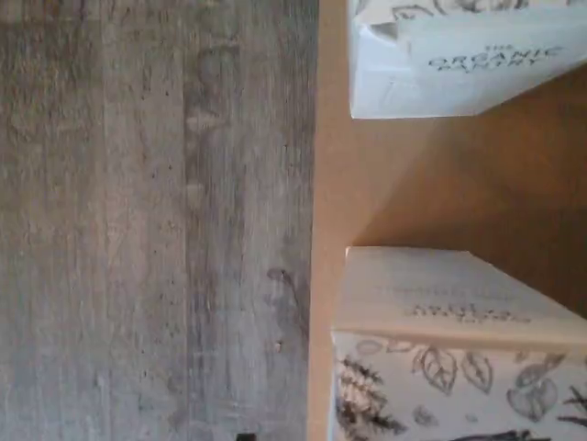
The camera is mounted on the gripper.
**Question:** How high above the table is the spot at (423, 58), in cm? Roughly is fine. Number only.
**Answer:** 17

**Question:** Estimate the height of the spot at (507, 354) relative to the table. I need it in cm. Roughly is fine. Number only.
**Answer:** 19

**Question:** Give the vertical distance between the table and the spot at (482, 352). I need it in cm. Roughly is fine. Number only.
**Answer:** 19

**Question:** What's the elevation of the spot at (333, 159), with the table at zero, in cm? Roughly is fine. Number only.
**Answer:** 0

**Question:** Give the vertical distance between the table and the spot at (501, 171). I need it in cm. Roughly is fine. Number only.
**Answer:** 0

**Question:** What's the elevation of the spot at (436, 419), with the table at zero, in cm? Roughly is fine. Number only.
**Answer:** 19

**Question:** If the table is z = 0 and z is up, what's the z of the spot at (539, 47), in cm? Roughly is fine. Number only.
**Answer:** 17

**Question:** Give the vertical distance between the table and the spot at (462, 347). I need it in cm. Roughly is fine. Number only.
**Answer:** 19

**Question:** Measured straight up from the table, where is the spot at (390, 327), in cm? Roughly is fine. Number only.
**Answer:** 18

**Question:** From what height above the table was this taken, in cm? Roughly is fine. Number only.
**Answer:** 30

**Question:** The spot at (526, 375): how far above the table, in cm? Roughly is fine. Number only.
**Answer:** 19

